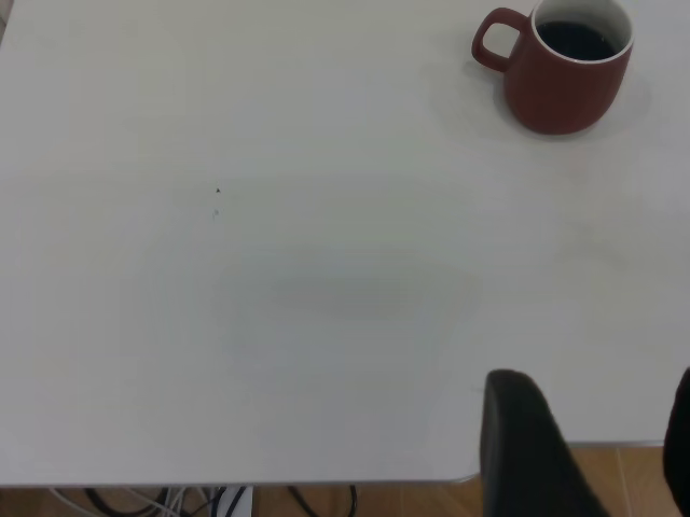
- Does the red cup lie beyond 10 inches of the camera? Answer yes or no.
- yes
